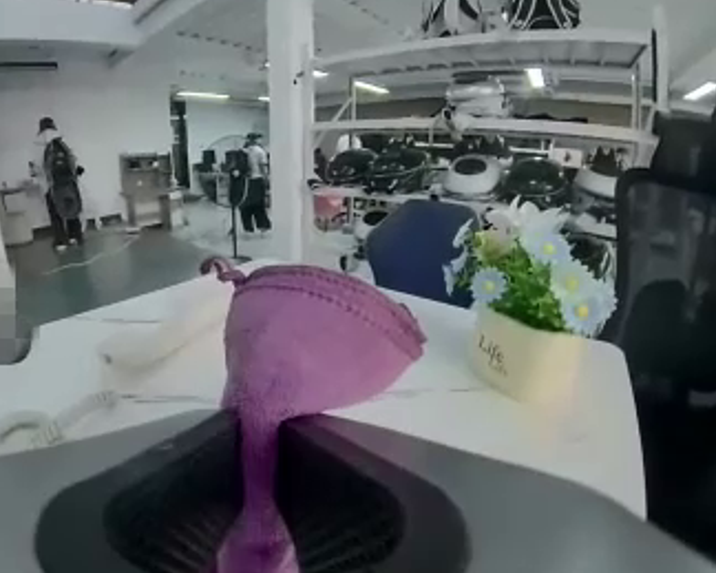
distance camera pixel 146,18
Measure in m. Around 2.542 metres.
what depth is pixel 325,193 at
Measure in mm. About 2247 millimetres from the camera.
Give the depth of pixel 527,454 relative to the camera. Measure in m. 0.289 metres from the camera.
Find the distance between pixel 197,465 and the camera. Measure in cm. 7.5 centimetres, roughly.
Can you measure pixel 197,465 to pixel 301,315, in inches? My estimate is 2.1 inches.
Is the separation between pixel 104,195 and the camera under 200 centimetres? no
